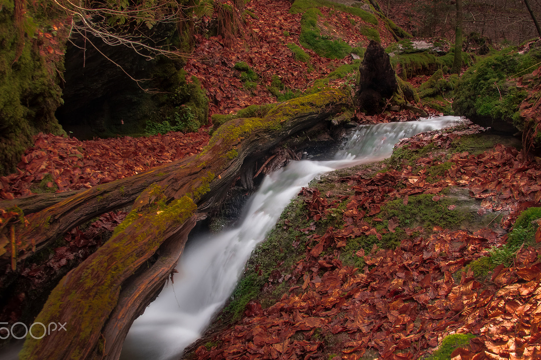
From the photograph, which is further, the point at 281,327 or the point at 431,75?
the point at 431,75

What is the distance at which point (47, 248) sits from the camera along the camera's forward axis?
14.2ft

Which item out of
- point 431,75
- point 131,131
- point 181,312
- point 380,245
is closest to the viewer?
point 380,245

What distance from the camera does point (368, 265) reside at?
356cm

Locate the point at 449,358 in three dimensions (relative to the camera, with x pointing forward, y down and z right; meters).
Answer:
(1.93, 1.12, 1.13)

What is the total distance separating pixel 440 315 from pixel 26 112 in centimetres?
613

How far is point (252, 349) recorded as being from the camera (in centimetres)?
300

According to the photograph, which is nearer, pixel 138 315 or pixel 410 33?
pixel 138 315

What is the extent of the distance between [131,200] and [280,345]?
2609 millimetres

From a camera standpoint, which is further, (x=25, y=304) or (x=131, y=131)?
(x=131, y=131)

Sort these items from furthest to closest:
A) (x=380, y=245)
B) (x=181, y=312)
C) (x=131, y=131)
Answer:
(x=131, y=131) > (x=181, y=312) > (x=380, y=245)

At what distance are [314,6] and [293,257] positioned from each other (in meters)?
15.3

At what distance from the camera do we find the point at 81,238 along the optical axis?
4587 mm

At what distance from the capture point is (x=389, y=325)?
8.46ft

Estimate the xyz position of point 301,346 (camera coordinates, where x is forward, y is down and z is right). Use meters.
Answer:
(2.80, 1.52, 0.28)

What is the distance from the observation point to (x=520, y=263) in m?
2.49

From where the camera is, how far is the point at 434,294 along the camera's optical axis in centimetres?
269

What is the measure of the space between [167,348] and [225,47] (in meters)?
9.81

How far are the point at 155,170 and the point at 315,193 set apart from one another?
2.56 m

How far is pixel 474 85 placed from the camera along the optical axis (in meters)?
5.30

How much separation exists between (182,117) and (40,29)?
398 centimetres

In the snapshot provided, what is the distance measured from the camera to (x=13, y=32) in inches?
168

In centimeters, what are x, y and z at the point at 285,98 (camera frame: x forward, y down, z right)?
(1094, -288, 52)
